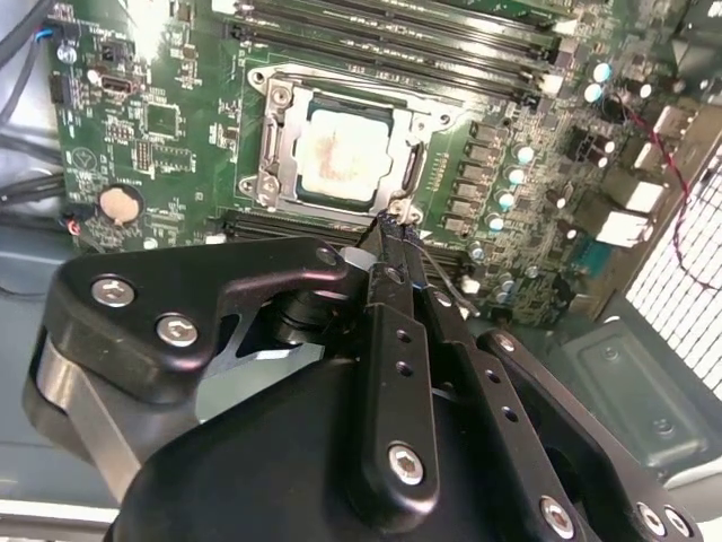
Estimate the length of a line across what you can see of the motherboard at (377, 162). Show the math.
Real span ≈ 30.9 cm
Opposite edges: (64, 162), (663, 162)
Apparent span = 663 - 64 = 599 px
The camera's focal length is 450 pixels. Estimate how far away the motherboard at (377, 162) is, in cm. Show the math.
Distance = focal length × real span / apparent span = 450 × 30.9 / 599 = 23.2 cm
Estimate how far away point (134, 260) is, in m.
0.079
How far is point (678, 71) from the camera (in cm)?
21.6
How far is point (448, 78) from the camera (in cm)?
21.5
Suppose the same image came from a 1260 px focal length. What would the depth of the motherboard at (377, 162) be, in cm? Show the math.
Distance = focal length × real span / apparent span = 1260 × 30.9 / 599 = 65.0 cm
